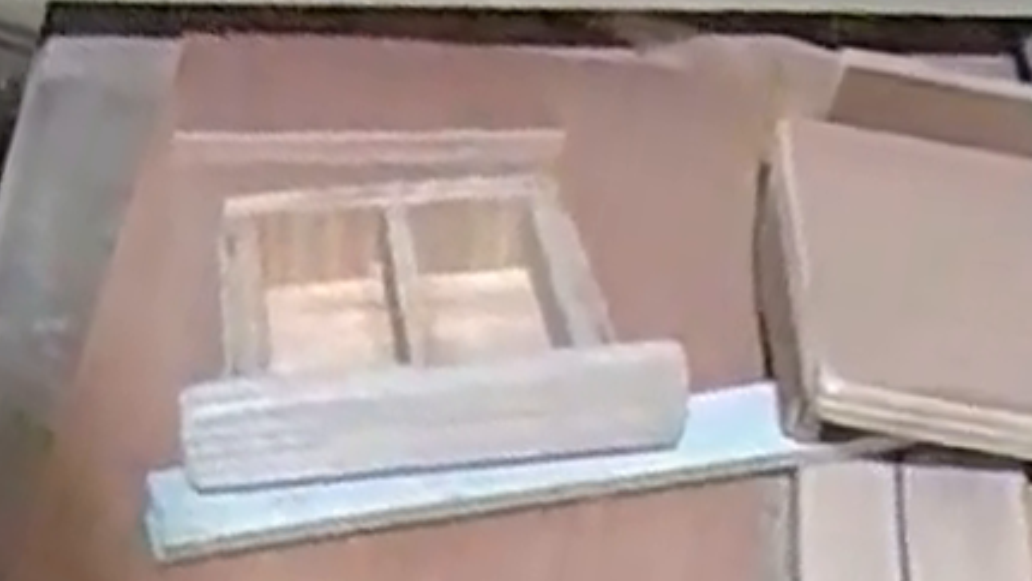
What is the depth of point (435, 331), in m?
0.638
